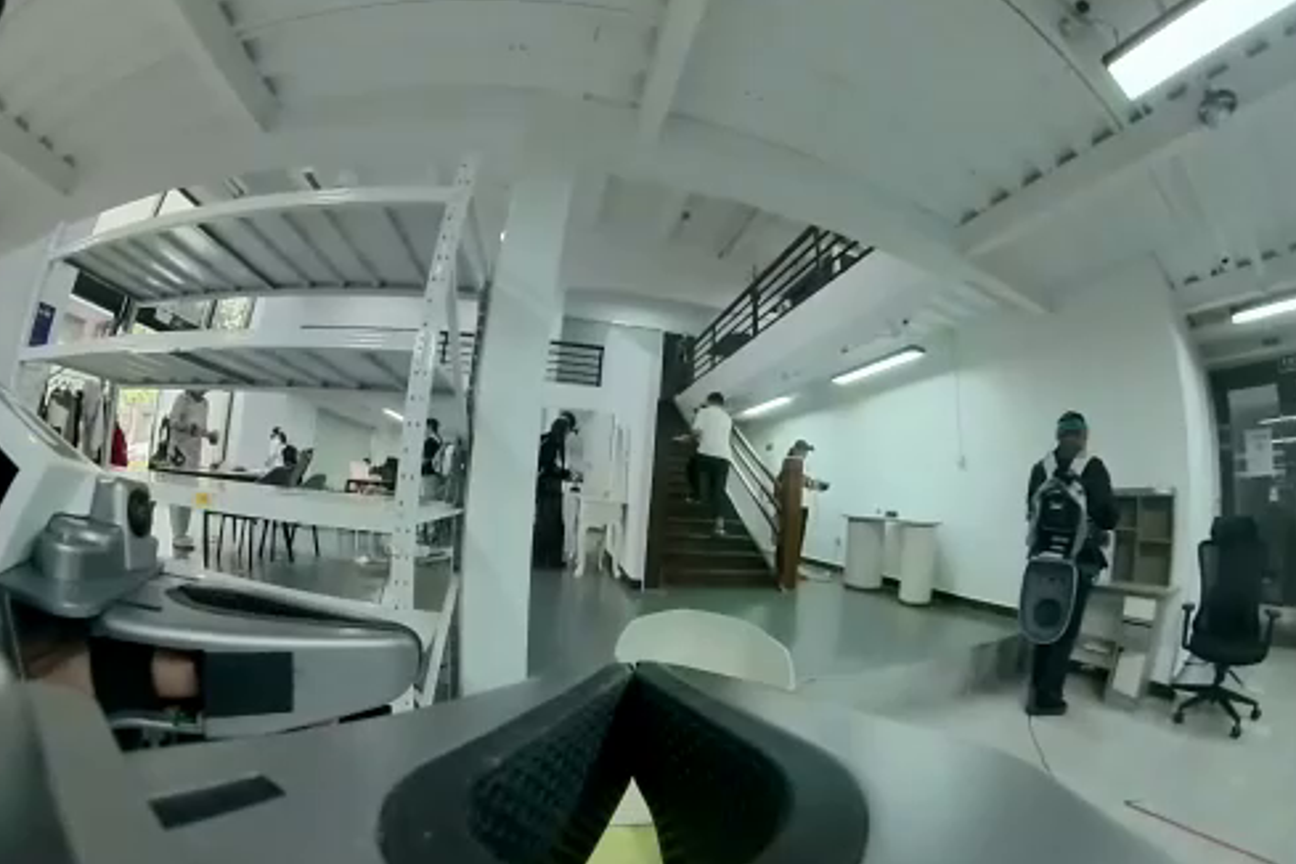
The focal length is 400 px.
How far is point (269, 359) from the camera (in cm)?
92.8
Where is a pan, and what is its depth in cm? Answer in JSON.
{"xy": [706, 645], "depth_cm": 75.3}
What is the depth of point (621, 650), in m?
0.655
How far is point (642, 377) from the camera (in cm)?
353.6
